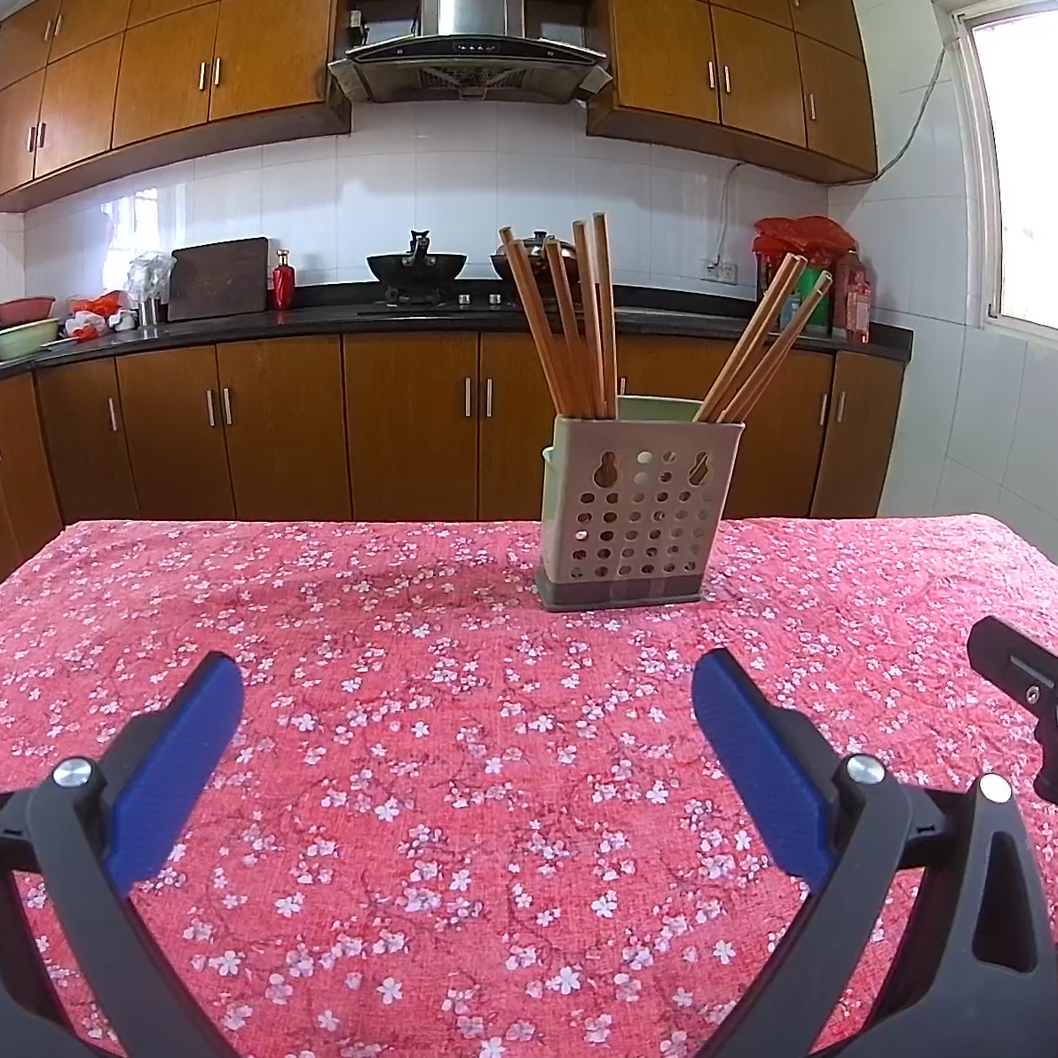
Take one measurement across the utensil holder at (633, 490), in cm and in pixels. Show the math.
Physical size ~ 15.7 cm
Edge pixels: (632, 605), (645, 397)
Apparent size = sqrt((645 - 632)**2 + (605 - 397)**2) = 208 px
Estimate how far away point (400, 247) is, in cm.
187.9
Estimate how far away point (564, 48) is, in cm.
121.0
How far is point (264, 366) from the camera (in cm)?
146.1
